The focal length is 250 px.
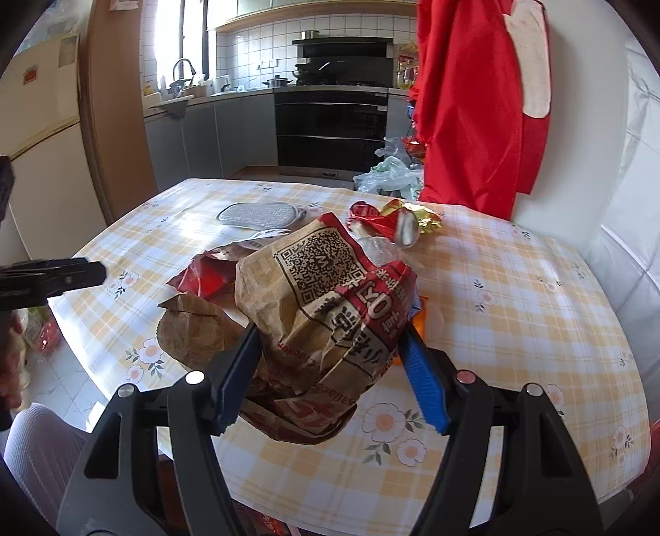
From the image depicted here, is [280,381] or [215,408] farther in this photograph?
[280,381]

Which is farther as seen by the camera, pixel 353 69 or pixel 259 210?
pixel 353 69

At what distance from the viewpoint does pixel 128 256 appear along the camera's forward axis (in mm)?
374

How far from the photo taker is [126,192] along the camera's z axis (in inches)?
36.54

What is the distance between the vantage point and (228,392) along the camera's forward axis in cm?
7.0

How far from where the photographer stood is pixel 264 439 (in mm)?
175

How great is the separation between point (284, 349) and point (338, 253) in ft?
0.18

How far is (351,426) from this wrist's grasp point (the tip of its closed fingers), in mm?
121

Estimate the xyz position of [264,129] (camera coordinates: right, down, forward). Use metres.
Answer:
(-0.560, -1.135, 1.875)

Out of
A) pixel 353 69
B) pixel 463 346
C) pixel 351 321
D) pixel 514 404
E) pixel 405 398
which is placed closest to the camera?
pixel 514 404

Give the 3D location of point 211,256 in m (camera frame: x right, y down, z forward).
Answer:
(-0.142, -0.009, 0.280)

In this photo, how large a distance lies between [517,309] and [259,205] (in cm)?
48.3

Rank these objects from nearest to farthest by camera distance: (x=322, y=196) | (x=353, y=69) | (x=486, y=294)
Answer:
1. (x=486, y=294)
2. (x=322, y=196)
3. (x=353, y=69)

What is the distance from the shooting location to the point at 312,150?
1.92 meters

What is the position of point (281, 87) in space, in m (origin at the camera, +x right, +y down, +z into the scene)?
(-0.386, -1.385, 1.618)

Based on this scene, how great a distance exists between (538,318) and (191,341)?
41.2 cm

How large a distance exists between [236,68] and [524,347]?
3.13 metres

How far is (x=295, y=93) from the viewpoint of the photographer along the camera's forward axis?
1631 mm

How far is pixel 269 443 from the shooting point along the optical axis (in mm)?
173

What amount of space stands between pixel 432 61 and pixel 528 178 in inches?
12.16

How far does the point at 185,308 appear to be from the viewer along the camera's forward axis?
0.477ft

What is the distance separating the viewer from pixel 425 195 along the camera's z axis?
0.59 meters

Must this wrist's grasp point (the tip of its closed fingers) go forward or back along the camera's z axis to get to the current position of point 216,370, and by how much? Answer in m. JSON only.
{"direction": "back", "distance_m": 0.052}

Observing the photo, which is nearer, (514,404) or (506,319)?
(514,404)

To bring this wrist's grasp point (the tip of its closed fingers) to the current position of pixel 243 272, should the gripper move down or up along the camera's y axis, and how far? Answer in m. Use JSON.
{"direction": "up", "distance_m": 0.032}

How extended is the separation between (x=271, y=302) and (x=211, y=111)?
1945mm

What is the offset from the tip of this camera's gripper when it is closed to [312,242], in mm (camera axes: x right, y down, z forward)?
(-10, -48, 2)
